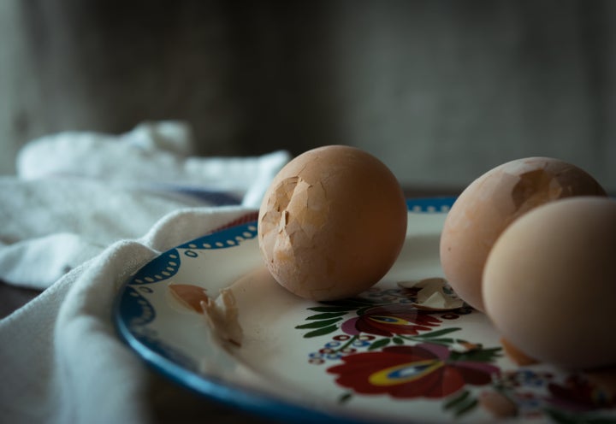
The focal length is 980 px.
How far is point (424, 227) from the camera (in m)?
0.411
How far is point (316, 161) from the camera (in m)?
0.327
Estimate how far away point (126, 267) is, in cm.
32.0
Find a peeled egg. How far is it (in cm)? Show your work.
Position in the image: (500, 214)
Edges: (443, 267), (561, 161)
Apparent span = sqrt((561 - 443)**2 + (267 - 161)**2) = 159 px
Actual span ~ 4.7 cm
Depth = focal length * actual span / apparent span = 980 * 4.7 / 159 = 29.0 cm
